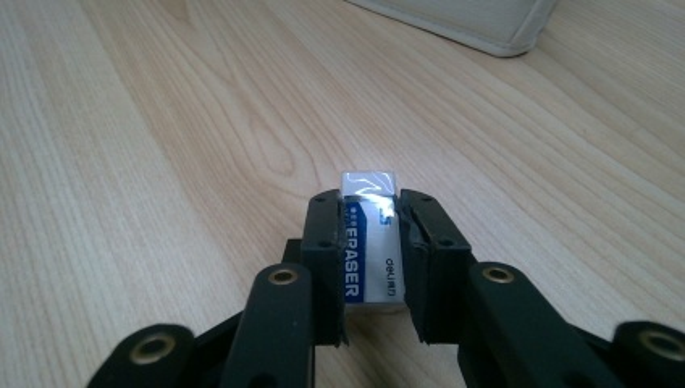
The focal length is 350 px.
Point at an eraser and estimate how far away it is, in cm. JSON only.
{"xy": [370, 243], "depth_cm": 8.5}
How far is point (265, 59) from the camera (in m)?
0.16
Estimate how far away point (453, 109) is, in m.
0.14
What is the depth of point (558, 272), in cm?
11.0
